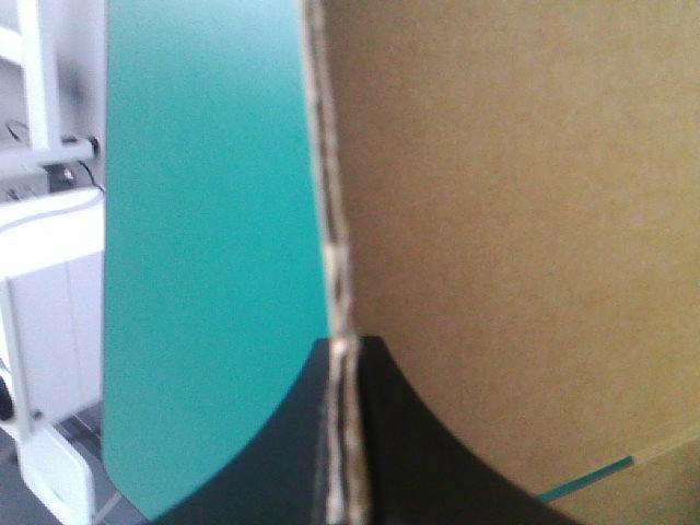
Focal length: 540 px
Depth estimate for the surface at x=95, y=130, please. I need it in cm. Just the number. 43.9
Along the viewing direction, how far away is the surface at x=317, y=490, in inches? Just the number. 2.5
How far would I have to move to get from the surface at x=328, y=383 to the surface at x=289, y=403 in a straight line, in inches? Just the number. 0.4
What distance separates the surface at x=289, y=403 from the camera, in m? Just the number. 0.088
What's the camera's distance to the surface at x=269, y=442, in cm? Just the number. 7.7
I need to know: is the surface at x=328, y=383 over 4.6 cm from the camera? Yes.
